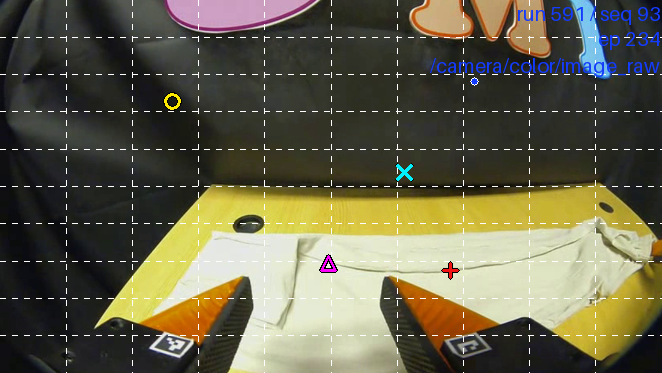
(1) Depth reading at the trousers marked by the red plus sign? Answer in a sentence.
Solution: The trousers marked by the red plus sign sits about 30.7 cm away.
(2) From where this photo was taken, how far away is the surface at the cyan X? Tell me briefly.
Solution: Estimated at 45.8 cm.
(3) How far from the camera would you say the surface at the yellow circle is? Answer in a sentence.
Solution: That's 36.6 cm.
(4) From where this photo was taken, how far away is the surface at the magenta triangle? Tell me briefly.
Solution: Maybe 33.7 cm.
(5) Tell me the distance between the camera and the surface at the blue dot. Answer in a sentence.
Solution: Its depth is about 32.6 cm.
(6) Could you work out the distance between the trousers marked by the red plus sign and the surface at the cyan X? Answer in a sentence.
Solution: It's about 22.0 cm.
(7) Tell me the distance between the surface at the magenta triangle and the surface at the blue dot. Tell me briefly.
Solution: Around 37.6 cm, point to point.
